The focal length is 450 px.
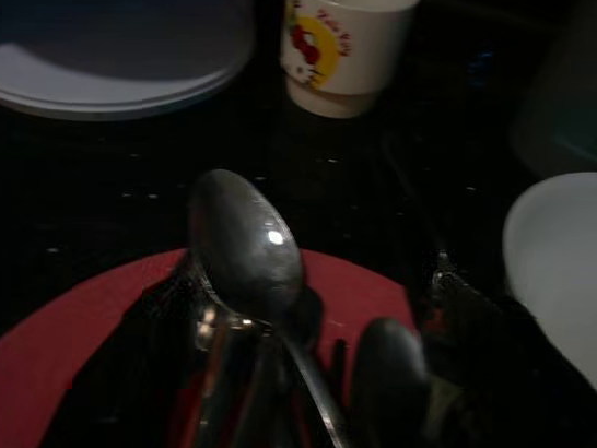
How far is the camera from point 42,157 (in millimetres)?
271

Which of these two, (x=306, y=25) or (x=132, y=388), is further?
(x=306, y=25)

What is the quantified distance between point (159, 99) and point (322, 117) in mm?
116

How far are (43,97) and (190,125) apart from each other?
0.302 ft

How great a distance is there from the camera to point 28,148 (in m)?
0.276

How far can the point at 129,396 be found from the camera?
67 millimetres

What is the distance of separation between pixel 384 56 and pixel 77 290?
0.238m

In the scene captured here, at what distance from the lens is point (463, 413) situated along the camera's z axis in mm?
99

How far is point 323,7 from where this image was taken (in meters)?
0.278

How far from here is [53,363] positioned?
155 mm

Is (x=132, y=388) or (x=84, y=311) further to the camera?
(x=84, y=311)

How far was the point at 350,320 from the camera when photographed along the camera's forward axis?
6.68 inches

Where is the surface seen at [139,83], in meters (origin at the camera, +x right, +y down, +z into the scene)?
(-0.106, -0.094, 0.299)

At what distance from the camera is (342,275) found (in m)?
0.184

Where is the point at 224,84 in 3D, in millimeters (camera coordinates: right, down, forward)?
(-54, -102, 329)

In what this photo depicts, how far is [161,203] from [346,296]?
0.130m

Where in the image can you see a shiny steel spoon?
[244, 244]

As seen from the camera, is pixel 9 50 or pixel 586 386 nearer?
pixel 586 386
